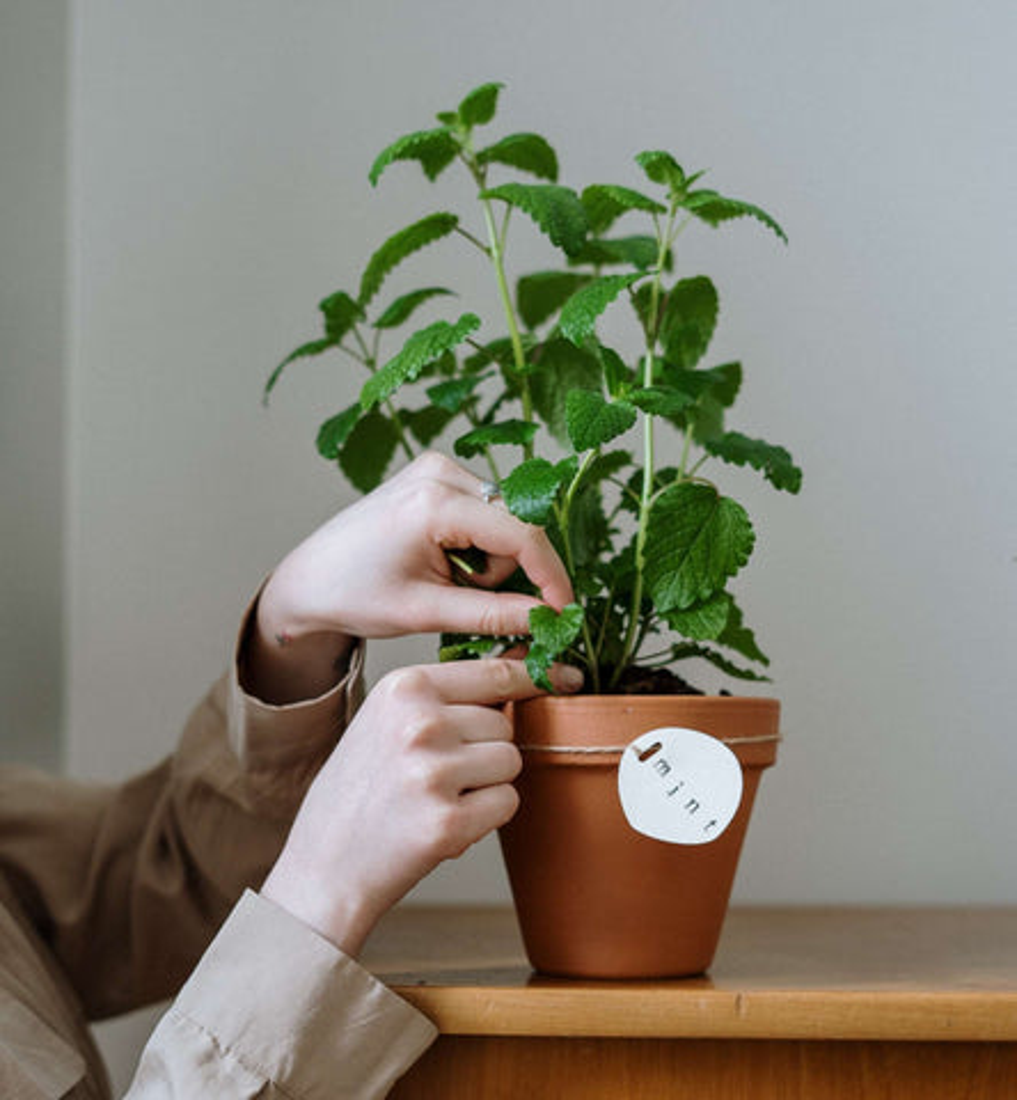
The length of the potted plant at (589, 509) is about forty-six centimetres.
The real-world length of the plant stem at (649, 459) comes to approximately twenty-five centimetres.
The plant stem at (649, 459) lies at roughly ninety-eight centimetres from the camera.
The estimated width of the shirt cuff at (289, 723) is nine centimetres.
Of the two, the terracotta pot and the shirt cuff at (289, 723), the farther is the shirt cuff.
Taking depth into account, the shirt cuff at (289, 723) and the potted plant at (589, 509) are twenty-two centimetres apart.
